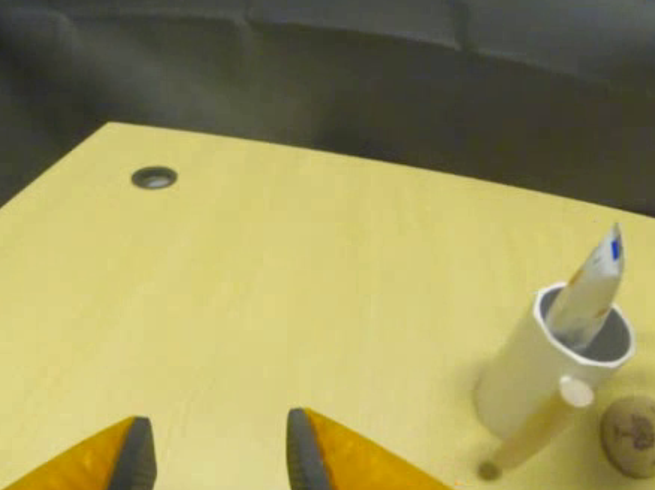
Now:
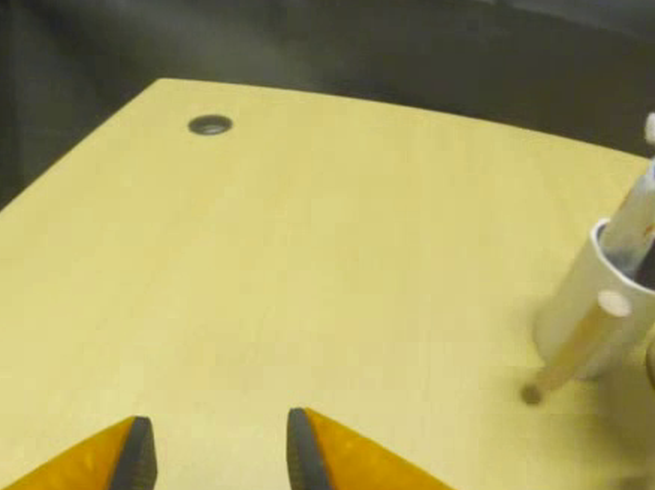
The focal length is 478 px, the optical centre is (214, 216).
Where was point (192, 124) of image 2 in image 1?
[137, 175]
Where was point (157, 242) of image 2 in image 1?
[87, 305]
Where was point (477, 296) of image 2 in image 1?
[422, 368]
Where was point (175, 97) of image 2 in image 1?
[123, 144]
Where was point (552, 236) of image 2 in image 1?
[508, 298]
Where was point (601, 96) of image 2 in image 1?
[565, 149]
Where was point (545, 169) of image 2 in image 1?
[504, 223]
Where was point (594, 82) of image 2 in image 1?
[557, 134]
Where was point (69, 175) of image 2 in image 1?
[6, 225]
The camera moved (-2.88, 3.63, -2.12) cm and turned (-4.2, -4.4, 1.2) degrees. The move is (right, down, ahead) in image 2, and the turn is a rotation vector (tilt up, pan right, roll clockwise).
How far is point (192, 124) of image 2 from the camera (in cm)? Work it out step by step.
Match in image 1: (137, 175)
Lens distortion: too large to triangulate
Estimated depth ≈ 70.0 cm
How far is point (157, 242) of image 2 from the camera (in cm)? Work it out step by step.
Match in image 1: (87, 305)
Lens distortion: too large to triangulate
Estimated depth ≈ 47.5 cm
